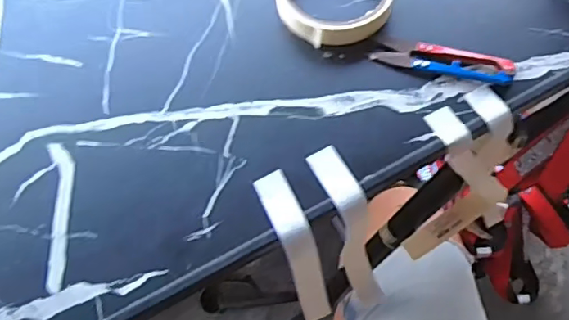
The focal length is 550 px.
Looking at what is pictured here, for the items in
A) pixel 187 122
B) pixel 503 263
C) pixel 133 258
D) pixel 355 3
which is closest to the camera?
pixel 133 258

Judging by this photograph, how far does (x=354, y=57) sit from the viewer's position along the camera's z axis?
1.312 ft

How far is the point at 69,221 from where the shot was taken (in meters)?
0.359

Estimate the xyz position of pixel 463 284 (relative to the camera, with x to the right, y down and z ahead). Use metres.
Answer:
(0.200, 0.137, 0.615)

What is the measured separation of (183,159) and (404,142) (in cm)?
14.7

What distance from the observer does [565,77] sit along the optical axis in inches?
15.18

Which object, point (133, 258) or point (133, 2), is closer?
point (133, 258)

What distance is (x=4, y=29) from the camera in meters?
0.425

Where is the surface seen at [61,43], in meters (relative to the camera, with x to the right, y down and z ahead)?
(-0.165, -0.087, 0.416)

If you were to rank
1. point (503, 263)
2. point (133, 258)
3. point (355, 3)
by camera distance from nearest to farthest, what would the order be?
point (133, 258) → point (355, 3) → point (503, 263)

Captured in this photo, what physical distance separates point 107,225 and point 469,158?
0.257m

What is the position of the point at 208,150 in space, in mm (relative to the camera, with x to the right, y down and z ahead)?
(-50, -7, 373)

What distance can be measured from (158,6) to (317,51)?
0.428ft

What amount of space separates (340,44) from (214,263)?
18.0 centimetres

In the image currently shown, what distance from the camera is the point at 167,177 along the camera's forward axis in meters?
0.365

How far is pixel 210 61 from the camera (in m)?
0.405

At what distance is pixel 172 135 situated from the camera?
379 mm

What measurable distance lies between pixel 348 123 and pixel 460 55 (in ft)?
0.313

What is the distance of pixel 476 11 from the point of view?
0.415 m

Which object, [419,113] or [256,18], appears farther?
[256,18]

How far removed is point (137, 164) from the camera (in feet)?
1.222

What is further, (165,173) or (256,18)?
(256,18)

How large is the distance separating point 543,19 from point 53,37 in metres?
0.370
